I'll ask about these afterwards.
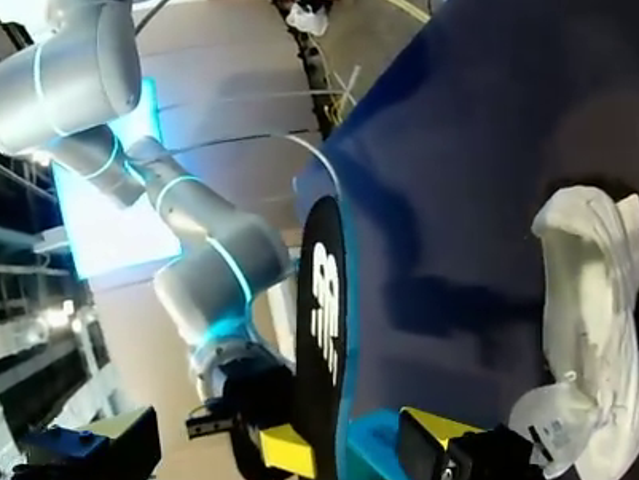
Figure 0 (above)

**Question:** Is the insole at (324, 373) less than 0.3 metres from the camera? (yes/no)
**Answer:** Yes.

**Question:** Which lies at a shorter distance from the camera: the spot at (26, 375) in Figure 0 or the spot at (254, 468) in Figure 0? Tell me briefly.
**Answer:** It looks like the spot at (254, 468) in Figure 0 is nearer.

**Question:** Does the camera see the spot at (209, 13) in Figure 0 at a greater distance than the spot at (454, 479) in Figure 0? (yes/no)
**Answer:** Yes.

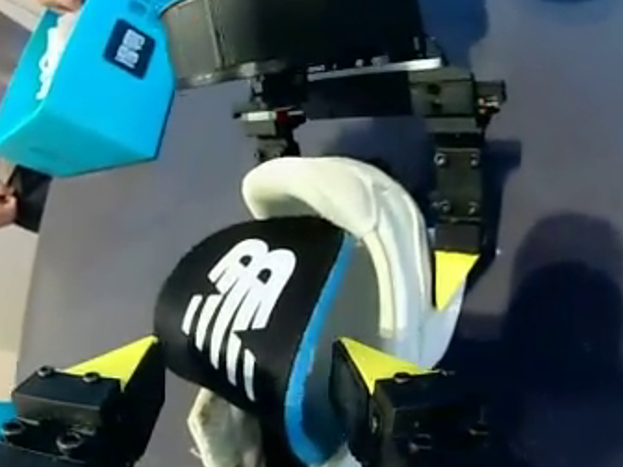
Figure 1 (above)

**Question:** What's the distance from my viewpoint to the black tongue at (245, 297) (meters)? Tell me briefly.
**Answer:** It's roughly 0.120 metres from the lens.

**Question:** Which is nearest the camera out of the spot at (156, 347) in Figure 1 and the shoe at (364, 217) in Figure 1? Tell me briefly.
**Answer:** The closer one is the spot at (156, 347) in Figure 1.

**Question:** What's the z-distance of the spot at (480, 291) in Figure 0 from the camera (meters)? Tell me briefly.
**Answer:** Approximately 0.420 metres.

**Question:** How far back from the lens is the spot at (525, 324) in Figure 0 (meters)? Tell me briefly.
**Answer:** That's 0.347 metres.

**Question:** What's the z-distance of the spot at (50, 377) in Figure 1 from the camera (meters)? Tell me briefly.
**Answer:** Maybe 0.076 metres.

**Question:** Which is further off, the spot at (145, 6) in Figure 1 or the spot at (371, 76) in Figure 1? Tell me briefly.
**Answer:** I'd go with the spot at (145, 6) in Figure 1.

